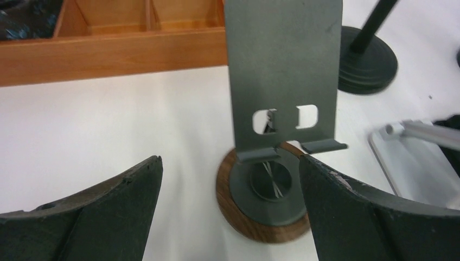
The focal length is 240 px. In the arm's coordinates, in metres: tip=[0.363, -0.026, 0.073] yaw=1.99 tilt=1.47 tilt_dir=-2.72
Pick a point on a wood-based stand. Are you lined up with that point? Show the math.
Wood-based stand: pixel (120, 37)
Where the gripper would land if lowered vertically: (228, 190)
Offset right in the image ≈ -0.105 m
Offset up in the image ≈ 0.132 m
Image right, in the arm's axes = (cos(yaw), sin(yaw)) = (cos(1.99), sin(1.99)) = (-0.407, 0.913)
Image up, in the arm's axes = (-sin(yaw), cos(yaw)) = (-0.913, -0.407)
Move = offset right × image right + offset up × image up = -0.105 × (-0.407, 0.913) + 0.132 × (-0.913, -0.407) = (-0.078, -0.150) m
New position = tip + move = (0.363, -0.026) + (-0.078, -0.150) = (0.285, -0.176) m
Length of the move = √((-0.078)² + (-0.150)²) = 0.169 m
Lined up (within 0.02 m)? 0.169 ≥ 0.02, so no
